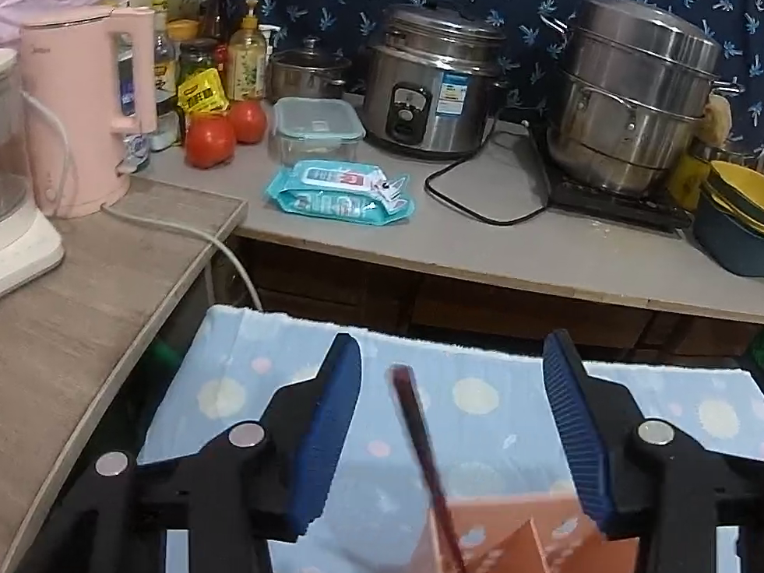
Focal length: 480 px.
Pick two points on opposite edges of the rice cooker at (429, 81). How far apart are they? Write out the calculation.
Physical span ~ 24.5 cm
Edges: (369, 74), (501, 90)
Apparent span = sqrt((501 - 369)**2 + (90 - 74)**2) = 133 px
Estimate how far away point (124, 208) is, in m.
0.51
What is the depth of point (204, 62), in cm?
81.0
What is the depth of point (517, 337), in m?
0.79
